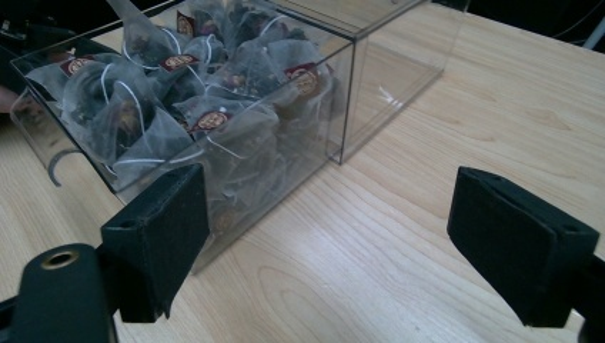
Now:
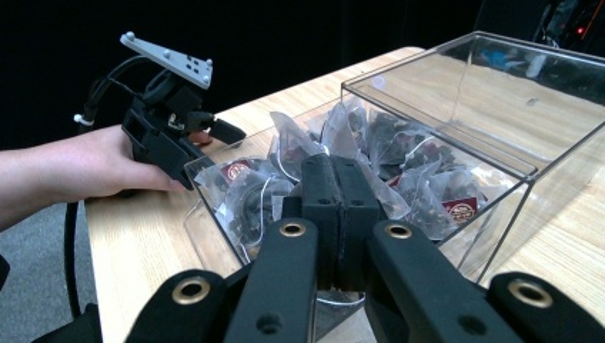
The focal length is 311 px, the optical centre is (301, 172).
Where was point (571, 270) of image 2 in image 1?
[420, 140]
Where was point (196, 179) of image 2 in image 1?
[28, 76]
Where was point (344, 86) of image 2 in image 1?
out of view
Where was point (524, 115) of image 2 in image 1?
hidden
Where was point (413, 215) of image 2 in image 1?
[249, 79]
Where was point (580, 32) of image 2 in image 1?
out of view
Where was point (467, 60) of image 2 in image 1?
out of view
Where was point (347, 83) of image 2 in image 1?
out of view
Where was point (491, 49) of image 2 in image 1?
out of view
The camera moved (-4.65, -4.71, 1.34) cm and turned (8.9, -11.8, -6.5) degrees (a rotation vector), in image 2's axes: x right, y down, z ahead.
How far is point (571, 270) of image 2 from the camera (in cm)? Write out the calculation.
Same point in image 1: (420, 140)
Lens distortion: small
Corrected for the turn = (420, 140) rotated by (-8.9, 11.8, 6.5) degrees = (501, 207)
Parallax in x = 501 - 571 = -70 px
Pixels from centre = 501 - 301 = 200 px
Depth = (focal length * move right - pixels from centre * move ahead) / parallax = (311 * (-4.65) - 200 * 1.34) / (-70) = (-1446.15 - 268) / (-70) = -1714.15 / (-70) = 24.5 cm
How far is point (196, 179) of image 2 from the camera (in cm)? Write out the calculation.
Same point in image 1: (28, 76)
Lens distortion: small
Corrected for the turn = (28, 76) rotated by (-8.9, 11.8, 6.5) degrees = (140, 114)
Parallax in y = 114 - 179 = -65 px
Pixels from centre = 114 - 172 = -58 px
Depth = (focal length * move down - pixels from centre * move ahead) / parallax = (311 * (-4.71) - (-58) * 1.34) / (-65) = (-1464.81 - (-77.72)) / (-65) = -1387.09 / (-65) = 21.3 cm
